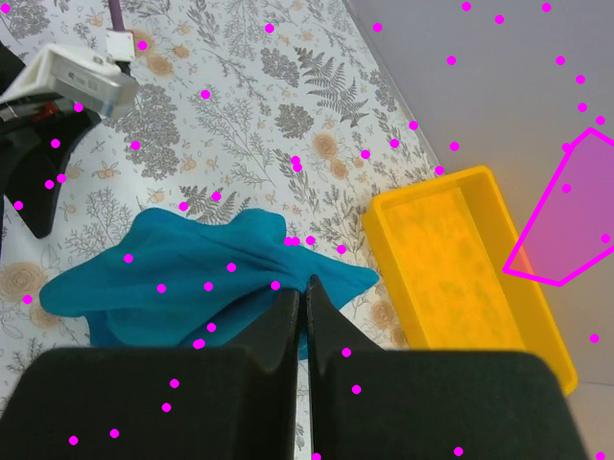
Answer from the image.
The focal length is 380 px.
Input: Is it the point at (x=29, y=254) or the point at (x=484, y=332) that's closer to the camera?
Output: the point at (x=29, y=254)
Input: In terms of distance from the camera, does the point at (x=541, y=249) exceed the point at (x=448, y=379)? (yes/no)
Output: yes
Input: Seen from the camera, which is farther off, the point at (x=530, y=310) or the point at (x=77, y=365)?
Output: the point at (x=530, y=310)
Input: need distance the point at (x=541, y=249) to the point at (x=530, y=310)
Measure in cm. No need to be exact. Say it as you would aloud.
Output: ten centimetres
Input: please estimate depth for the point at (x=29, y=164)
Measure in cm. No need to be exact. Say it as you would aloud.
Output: thirty-one centimetres
